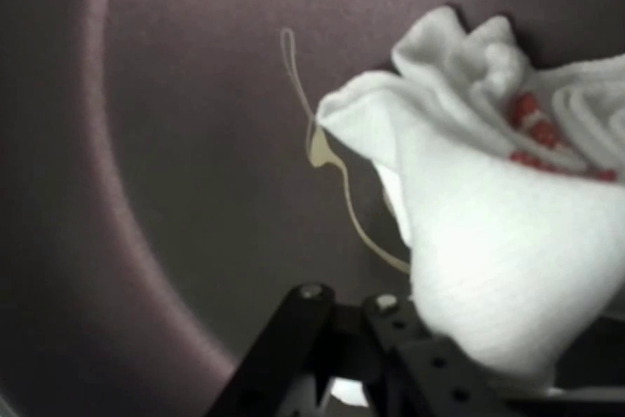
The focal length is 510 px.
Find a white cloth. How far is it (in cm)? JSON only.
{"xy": [532, 239], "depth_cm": 11.0}
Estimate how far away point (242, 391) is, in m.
0.095
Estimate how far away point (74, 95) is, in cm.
17.5
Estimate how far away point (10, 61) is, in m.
0.164
